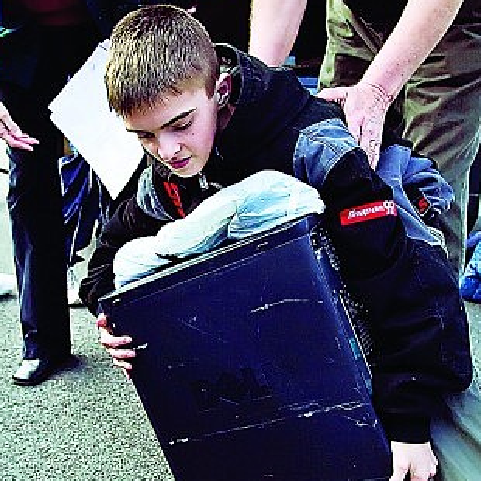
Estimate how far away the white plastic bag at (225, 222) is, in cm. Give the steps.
Edges: (113, 265), (316, 189)
Actual span ~ 31.9 cm
Span in the image = sqrt((316 - 113)**2 + (265 - 189)**2) = 217 px
Focal length ~ 740 px
Distance = focal length * actual span / span in the image = 740 * 31.9 / 217 = 108.8 cm
